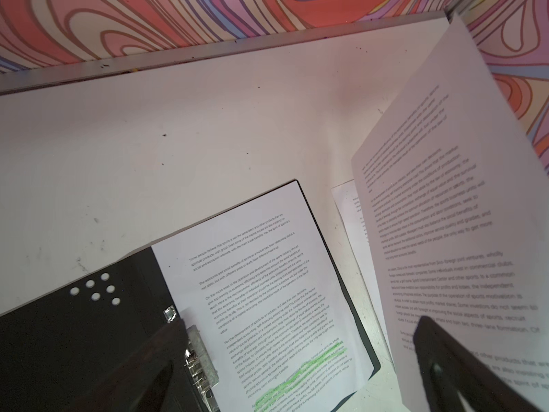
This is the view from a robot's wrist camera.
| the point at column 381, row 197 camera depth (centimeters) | 25.0 |
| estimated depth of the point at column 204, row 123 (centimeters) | 34.3 |
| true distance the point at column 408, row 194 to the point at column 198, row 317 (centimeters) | 28.0 |
